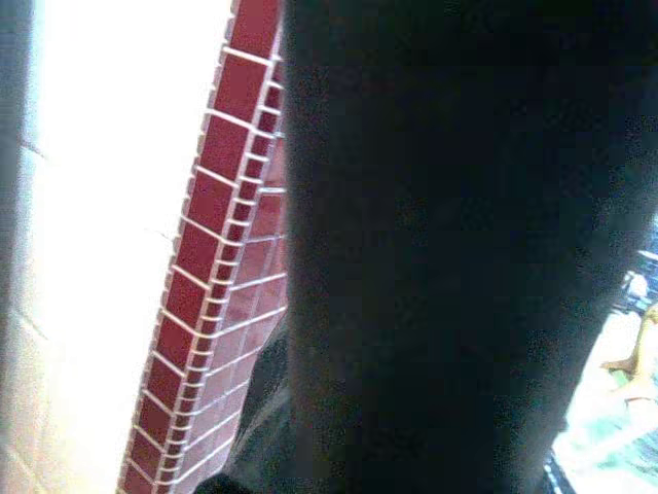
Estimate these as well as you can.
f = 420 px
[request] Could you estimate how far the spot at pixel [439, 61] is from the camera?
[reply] 7.1 centimeters
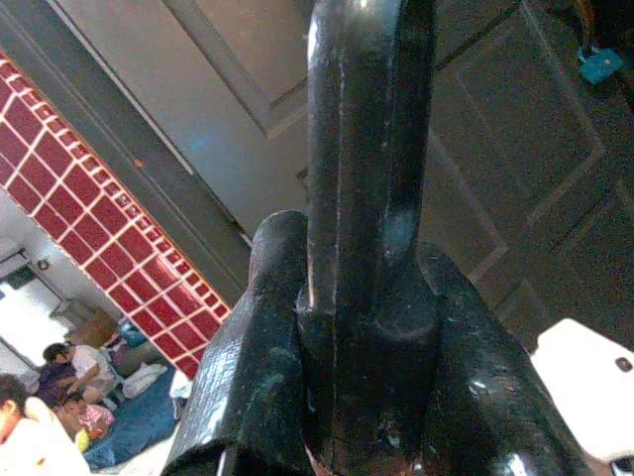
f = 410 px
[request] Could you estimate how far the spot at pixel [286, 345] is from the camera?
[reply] 6.2 centimeters
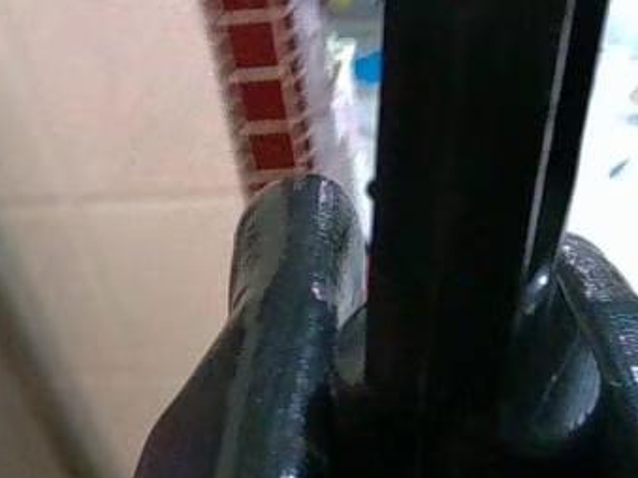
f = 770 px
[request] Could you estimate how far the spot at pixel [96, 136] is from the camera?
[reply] 73.7 centimeters
